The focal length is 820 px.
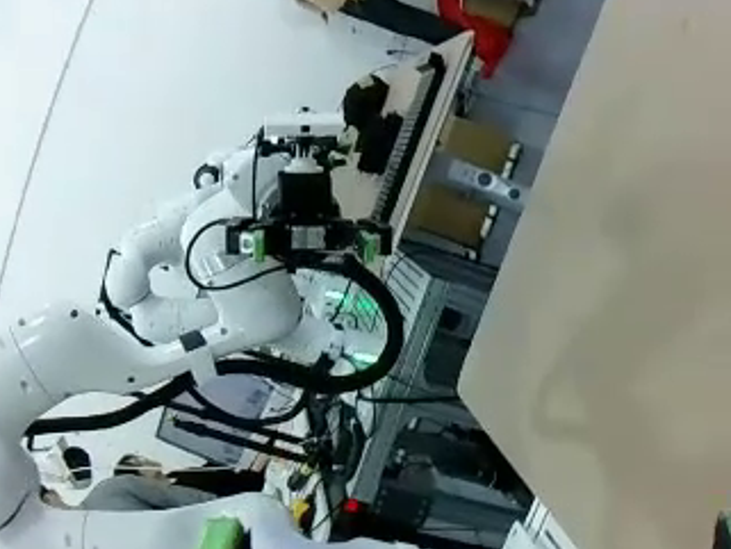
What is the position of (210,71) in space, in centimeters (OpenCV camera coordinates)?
(-98.4, -126.6, 501.9)

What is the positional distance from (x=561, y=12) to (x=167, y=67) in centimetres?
240.9

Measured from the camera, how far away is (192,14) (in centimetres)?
494.4

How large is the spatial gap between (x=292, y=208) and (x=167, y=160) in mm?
4472

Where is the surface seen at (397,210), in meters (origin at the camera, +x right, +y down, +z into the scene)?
(0.073, -0.148, 1.908)

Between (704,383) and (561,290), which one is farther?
(561,290)

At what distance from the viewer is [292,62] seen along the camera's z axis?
5.11 meters

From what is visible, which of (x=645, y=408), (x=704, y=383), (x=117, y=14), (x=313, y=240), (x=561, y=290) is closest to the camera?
(x=704, y=383)

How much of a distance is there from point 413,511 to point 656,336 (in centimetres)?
150.1

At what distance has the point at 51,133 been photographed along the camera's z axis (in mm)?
4892

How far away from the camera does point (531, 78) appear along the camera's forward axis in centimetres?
445.6

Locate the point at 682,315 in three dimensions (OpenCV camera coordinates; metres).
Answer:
(0.251, 0.032, 0.621)

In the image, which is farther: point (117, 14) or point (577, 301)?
point (117, 14)

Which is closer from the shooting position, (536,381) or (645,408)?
(645,408)

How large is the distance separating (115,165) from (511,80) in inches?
97.90

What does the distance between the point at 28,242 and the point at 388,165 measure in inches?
141.21

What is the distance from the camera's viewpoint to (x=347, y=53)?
517.6cm

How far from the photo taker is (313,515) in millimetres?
2061

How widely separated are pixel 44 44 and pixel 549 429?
486.6 cm

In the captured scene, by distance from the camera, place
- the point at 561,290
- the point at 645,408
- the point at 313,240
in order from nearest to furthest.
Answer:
the point at 645,408, the point at 313,240, the point at 561,290

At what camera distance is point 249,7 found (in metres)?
5.00

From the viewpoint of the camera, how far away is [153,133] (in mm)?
5007

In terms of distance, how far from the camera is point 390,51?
5.22 metres
